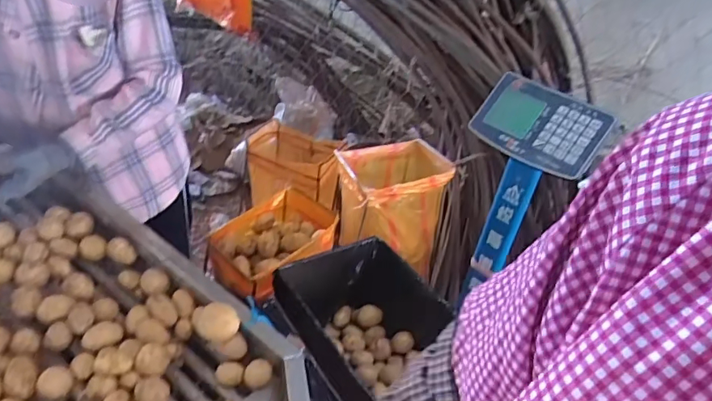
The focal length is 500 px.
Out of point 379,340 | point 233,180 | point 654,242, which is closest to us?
point 654,242

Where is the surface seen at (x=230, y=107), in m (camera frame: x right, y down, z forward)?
(-0.659, -0.489, 2.661)

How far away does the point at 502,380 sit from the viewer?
28.7 centimetres

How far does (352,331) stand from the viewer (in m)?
1.07

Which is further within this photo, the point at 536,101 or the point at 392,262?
the point at 392,262

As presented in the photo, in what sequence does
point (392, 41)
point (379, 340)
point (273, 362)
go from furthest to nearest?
1. point (392, 41)
2. point (379, 340)
3. point (273, 362)

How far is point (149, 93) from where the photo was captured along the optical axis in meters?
0.89

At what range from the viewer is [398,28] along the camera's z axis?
167.0 centimetres

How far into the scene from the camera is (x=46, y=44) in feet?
2.64

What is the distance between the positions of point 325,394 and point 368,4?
1.21 meters

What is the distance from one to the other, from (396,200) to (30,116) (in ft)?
2.56

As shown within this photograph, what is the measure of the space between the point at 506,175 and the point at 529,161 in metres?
0.11

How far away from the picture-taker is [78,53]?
0.81 m

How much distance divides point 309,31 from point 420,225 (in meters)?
1.51

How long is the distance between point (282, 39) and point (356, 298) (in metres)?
1.86

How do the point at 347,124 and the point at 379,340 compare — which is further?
the point at 347,124

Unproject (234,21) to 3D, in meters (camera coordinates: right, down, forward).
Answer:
(-0.522, -0.768, 2.164)

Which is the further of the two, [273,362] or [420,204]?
[420,204]

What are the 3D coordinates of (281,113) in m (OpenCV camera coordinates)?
(-0.341, -0.400, 2.322)

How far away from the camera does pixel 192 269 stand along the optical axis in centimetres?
74.3

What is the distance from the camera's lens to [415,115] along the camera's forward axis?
2.45 m

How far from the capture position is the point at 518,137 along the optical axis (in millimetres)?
907

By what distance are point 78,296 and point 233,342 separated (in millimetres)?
240
